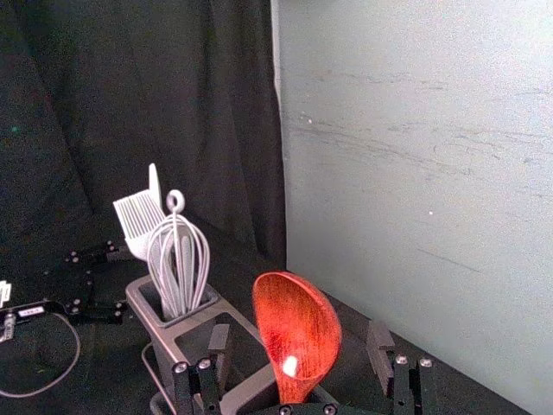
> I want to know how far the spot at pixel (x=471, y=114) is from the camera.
568 millimetres or so.
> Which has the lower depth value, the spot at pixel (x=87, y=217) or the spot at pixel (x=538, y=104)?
The spot at pixel (x=538, y=104) is in front.
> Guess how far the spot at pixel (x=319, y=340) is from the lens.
Depth: 198 millimetres.
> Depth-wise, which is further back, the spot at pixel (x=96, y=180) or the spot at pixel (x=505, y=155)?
That's the spot at pixel (x=96, y=180).
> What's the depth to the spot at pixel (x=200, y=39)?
It's about 754 millimetres away.
